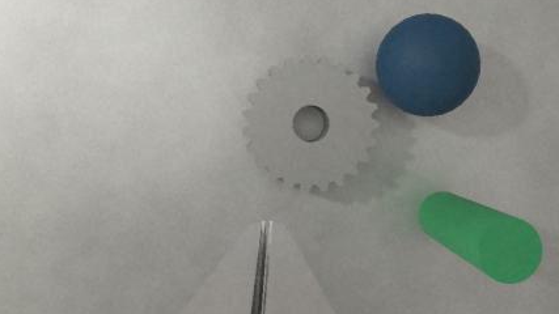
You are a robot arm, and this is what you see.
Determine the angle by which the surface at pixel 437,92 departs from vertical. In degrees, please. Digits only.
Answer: 55
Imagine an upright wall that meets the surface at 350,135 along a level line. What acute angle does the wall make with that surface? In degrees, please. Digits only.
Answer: 90
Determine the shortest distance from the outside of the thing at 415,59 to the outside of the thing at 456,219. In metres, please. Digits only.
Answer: 0.033
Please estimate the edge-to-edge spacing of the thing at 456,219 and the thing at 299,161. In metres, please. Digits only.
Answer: 0.032
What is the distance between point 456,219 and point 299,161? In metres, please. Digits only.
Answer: 0.062
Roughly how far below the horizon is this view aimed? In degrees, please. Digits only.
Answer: 86
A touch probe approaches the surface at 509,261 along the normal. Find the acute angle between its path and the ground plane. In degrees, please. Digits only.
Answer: 90
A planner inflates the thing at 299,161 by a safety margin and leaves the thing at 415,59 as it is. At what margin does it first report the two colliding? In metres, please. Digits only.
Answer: 0.004
